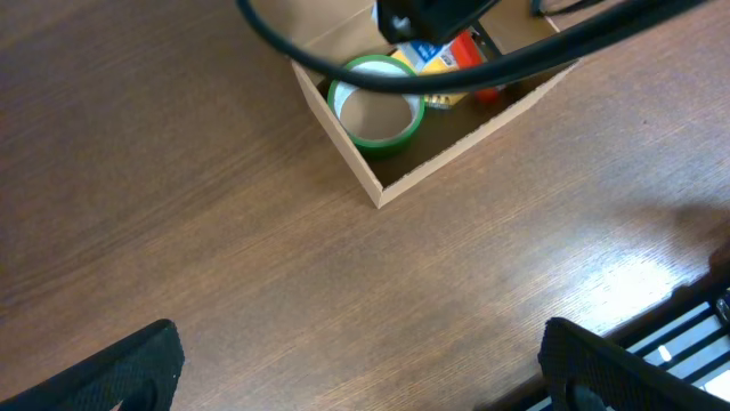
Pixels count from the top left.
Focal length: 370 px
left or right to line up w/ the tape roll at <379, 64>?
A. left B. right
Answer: B
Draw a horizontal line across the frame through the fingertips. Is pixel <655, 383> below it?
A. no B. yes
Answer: B
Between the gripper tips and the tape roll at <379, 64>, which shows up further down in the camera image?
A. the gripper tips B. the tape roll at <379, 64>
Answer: A
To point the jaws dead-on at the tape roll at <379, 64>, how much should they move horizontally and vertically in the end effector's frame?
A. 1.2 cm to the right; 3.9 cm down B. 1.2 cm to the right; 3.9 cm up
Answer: B
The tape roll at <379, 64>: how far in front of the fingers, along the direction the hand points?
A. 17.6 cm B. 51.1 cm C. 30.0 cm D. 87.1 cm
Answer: C
